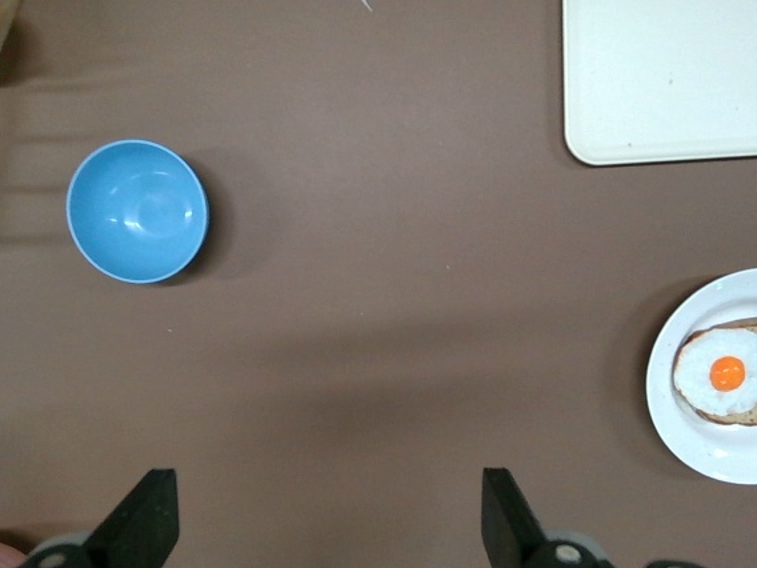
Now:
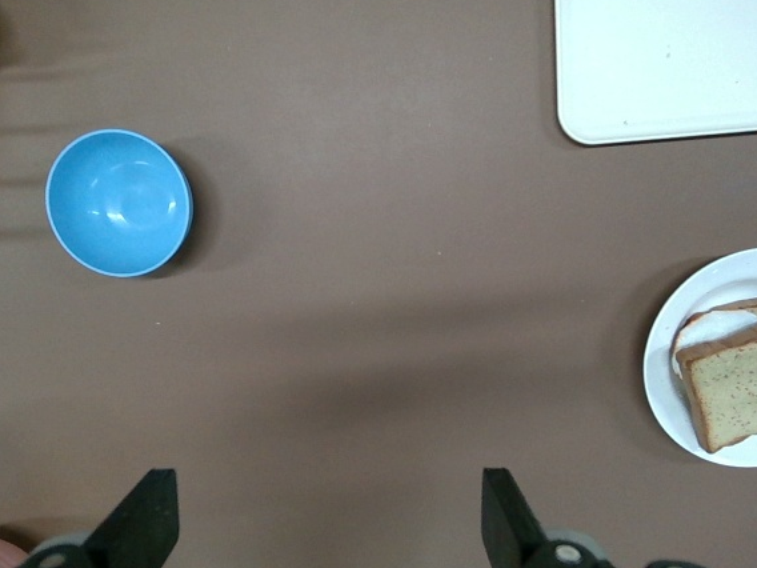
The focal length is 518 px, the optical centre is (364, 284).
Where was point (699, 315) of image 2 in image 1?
[700, 332]
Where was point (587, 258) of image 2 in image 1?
[591, 274]
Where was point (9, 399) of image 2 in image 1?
[19, 402]
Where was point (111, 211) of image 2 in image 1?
[128, 219]
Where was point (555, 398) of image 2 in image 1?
[558, 412]
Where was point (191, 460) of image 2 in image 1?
[193, 468]
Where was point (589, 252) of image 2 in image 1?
[594, 269]
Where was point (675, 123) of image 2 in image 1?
[677, 146]
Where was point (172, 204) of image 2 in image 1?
[188, 214]
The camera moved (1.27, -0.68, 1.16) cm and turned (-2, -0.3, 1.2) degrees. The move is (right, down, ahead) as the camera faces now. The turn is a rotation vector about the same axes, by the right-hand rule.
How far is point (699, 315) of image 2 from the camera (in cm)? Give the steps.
Same point in image 1: (700, 332)
Lens distortion: small
Without the rotation = (700, 332) rotated by (2, 0.3, -1.2) degrees = (704, 307)
Disparity in y = 307 - 315 = -8 px, too small to triangulate
Depth ≈ 50.6 cm
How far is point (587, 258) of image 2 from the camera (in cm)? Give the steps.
Same point in image 1: (591, 274)
Lens distortion: small
Without the rotation = (591, 274) rotated by (2, 0.3, -1.2) degrees = (594, 251)
Disparity in x = 594 - 587 = 7 px, too small to triangulate
Depth ≈ 51.8 cm
